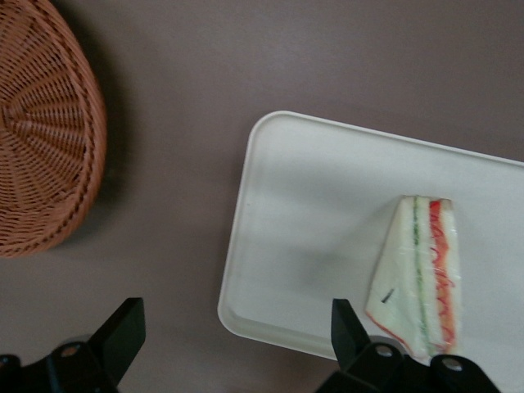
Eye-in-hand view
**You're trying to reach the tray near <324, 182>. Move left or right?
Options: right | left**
right

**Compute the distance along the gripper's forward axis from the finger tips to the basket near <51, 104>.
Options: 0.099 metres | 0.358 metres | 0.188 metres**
0.188 metres

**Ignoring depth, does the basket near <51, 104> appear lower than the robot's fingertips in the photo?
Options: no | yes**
no

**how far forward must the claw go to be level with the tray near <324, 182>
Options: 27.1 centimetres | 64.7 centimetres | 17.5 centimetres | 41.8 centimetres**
17.5 centimetres

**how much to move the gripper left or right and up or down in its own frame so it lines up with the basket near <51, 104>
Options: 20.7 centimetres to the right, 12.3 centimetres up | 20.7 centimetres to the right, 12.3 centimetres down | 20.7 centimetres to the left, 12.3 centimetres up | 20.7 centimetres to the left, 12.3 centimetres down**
20.7 centimetres to the left, 12.3 centimetres up

